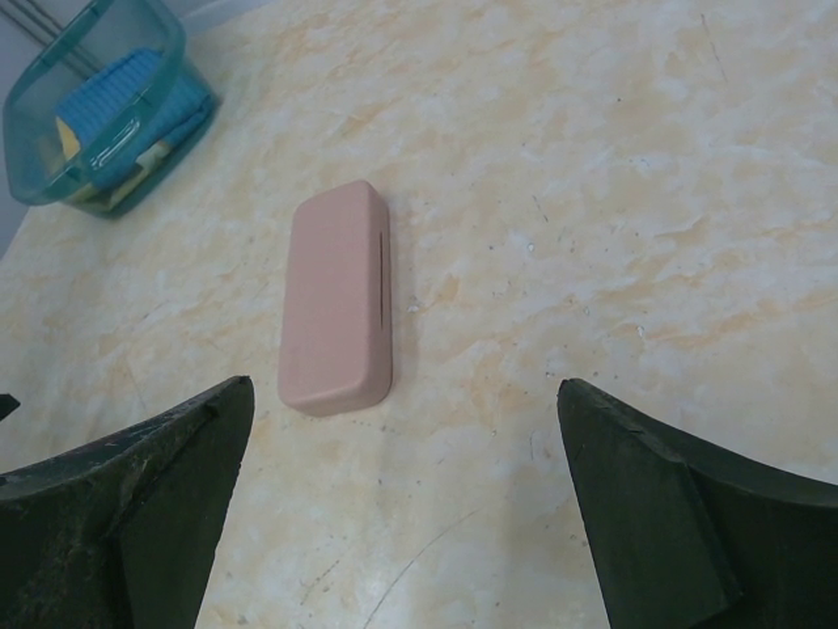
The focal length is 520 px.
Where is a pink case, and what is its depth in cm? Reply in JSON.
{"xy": [335, 350], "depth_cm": 31.0}
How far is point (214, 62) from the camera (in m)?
0.632
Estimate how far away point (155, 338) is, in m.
0.449
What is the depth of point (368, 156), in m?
0.421
